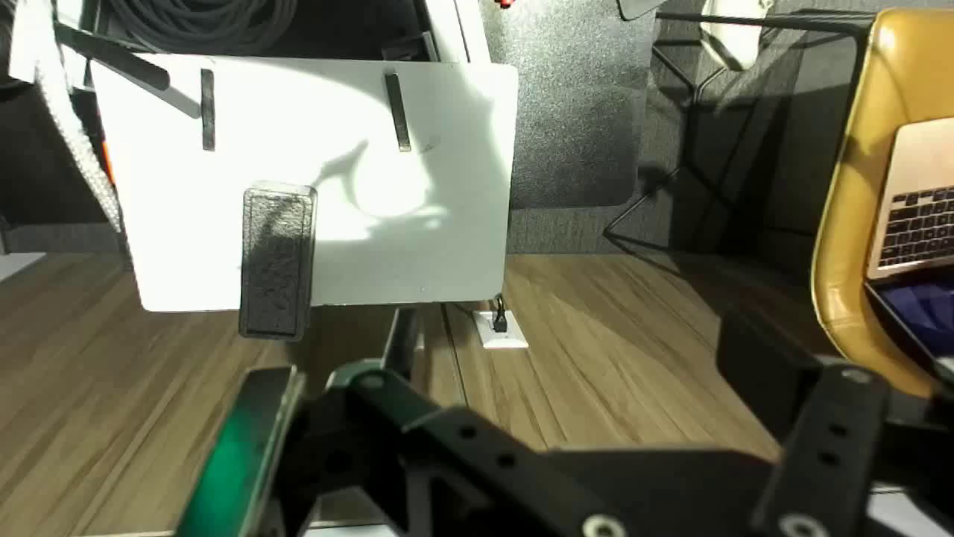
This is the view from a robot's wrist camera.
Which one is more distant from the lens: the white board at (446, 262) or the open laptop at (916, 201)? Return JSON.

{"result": "open laptop"}

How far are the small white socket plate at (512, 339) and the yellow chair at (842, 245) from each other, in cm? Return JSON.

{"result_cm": 51.3}

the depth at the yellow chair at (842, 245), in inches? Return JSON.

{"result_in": 28.2}

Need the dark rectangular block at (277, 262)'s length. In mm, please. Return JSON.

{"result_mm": 122}

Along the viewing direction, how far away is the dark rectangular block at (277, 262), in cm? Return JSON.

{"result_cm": 42.6}

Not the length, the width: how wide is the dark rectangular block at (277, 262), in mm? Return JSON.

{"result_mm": 56}

